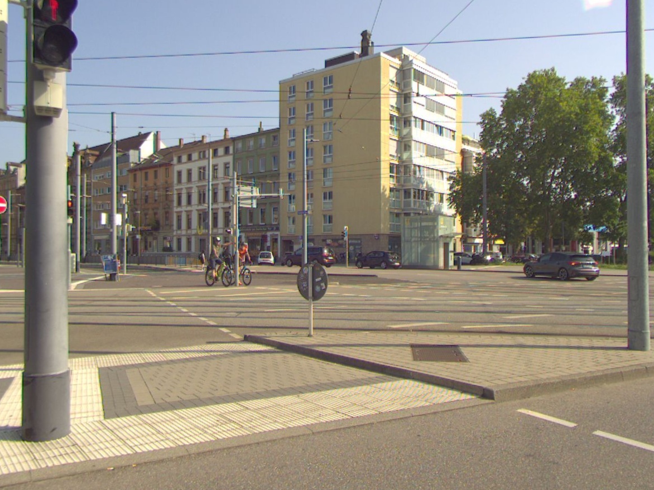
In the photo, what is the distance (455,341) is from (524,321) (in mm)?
3697

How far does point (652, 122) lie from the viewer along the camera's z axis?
183ft

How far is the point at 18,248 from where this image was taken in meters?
3.96

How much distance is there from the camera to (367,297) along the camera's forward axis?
51.3 feet

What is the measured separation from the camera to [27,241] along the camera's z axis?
3.86 metres

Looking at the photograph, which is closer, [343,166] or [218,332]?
[218,332]

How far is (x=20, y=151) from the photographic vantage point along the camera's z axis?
12.9 ft

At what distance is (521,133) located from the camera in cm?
6178

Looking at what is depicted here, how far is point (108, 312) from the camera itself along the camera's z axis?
11.7m

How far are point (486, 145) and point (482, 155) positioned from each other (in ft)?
8.68

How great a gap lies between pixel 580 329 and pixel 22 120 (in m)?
9.27

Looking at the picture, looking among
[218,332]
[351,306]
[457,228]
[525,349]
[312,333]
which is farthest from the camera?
[457,228]

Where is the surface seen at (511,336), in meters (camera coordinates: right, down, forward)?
(2.70, 1.30, 8.30)

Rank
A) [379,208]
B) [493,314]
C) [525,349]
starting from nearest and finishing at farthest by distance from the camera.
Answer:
[525,349] < [493,314] < [379,208]

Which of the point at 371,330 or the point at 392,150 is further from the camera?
the point at 392,150

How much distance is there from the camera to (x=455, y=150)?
7700 cm

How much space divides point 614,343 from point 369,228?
54868 mm

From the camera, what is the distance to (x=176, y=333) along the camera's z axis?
9111 mm

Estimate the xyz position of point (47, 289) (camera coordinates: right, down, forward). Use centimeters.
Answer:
(-208, 32, 396)

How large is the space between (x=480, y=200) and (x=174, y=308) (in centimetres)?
4823

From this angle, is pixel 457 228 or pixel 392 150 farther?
pixel 457 228

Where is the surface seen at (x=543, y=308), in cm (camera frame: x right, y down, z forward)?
(513, 145, 1349)

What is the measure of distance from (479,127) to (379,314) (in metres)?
59.0
